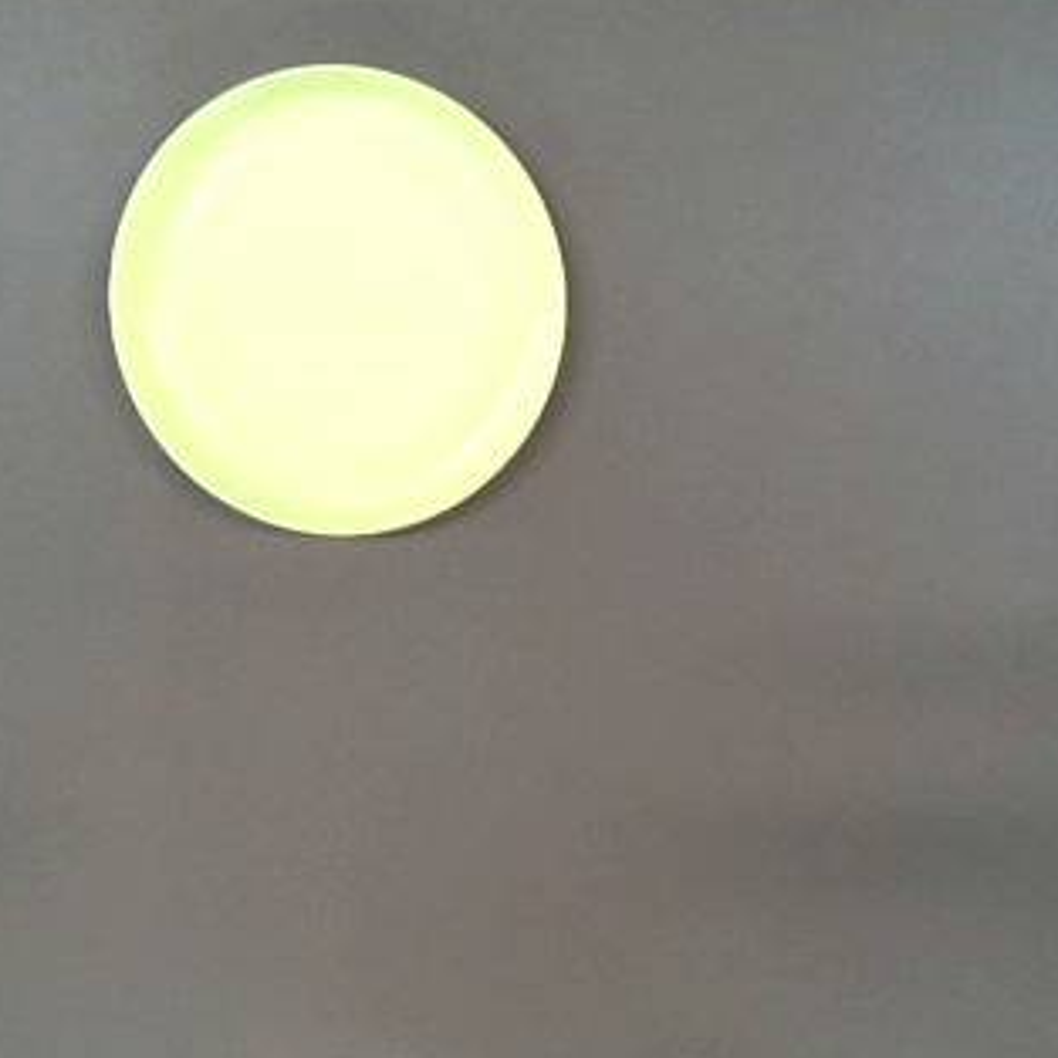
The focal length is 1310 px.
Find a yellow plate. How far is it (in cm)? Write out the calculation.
Pixel: (339, 289)
Endpoints: (172, 135), (502, 465)
Apparent size = √((502 − 172)² + (465 − 135)²) = 467 px
Real size ≈ 18.7 cm
Depth = focal length × real size ÷ apparent size = 1310 × 18.7 ÷ 467 = 52.5 cm
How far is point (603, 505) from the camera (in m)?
0.567
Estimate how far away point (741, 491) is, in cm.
56.6
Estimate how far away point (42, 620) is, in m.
0.578
